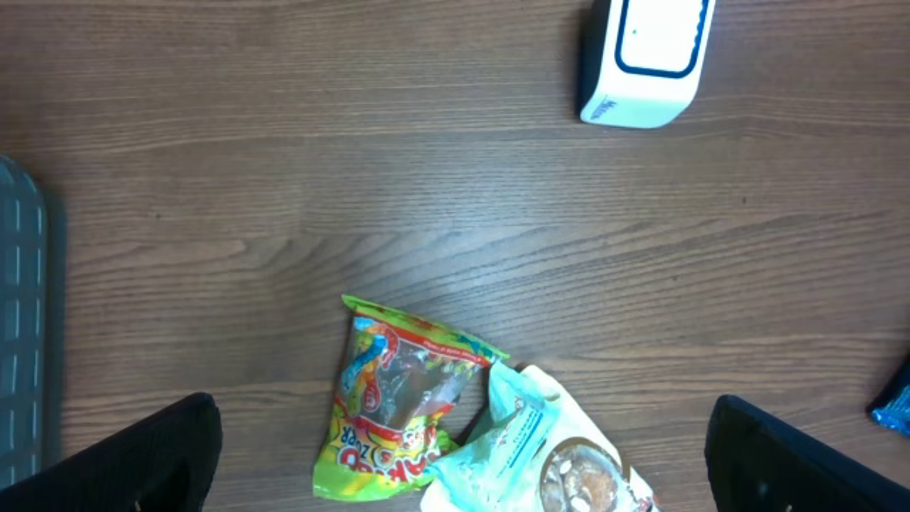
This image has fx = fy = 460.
Input: how far is the blue packet seen at (478, 471) in front of gripper along the direction its pointing
(Unit: m) Round it.
Output: Along where the gripper points, the separation between its tips and the blue packet seen at (478, 471) is 0.17 m.
Input: Camera frame question: should the TCP go up or down to point at the blue packet seen at (478, 471)?
Output: To point straight at the blue packet seen at (478, 471), the robot's hand shifts in its camera picture down.
